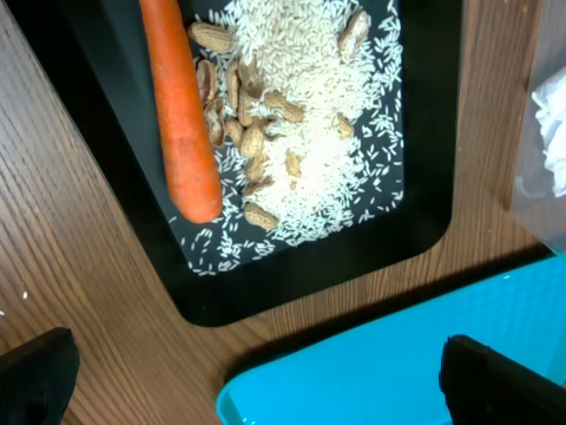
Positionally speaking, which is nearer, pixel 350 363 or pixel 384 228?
pixel 384 228

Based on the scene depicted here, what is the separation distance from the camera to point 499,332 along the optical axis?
43.2 centimetres

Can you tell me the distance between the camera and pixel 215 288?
0.273m

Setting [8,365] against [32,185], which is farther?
[32,185]

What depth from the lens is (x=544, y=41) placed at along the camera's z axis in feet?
0.825

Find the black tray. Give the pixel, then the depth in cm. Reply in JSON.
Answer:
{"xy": [236, 295], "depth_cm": 26.7}

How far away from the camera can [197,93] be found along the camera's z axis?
19.0 cm

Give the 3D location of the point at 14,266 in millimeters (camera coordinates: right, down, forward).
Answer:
(-171, 34, 232)

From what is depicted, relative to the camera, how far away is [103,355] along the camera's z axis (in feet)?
0.964

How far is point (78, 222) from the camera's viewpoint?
0.229 meters

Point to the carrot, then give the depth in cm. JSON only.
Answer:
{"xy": [177, 118], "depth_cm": 18.7}

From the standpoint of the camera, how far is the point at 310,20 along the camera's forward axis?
0.198 meters

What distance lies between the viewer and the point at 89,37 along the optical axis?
0.176 m

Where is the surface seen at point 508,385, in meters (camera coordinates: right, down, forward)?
(0.042, 0.032, 0.073)

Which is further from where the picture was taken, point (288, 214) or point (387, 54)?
point (288, 214)

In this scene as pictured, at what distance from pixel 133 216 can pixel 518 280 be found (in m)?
0.366

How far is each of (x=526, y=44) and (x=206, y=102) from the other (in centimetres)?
20.7

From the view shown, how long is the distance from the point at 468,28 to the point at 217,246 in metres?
0.207

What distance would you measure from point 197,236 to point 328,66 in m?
0.134
